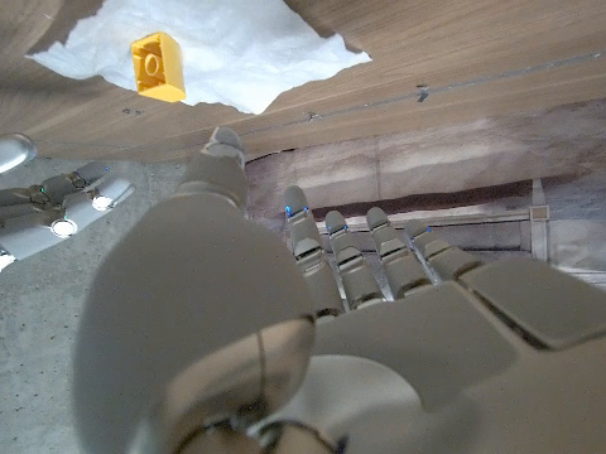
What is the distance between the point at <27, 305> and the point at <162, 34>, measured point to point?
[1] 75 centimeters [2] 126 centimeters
1
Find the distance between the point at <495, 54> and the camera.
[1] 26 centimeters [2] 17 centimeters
1
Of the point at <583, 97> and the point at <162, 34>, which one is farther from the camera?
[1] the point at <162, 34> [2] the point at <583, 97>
2
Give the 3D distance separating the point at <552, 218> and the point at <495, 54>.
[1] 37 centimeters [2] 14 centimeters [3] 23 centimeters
1
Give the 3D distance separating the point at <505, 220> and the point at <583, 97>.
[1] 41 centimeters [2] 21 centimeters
2
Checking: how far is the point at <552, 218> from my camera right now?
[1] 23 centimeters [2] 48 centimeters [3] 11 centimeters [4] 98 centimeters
2
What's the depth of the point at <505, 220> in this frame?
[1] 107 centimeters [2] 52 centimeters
2
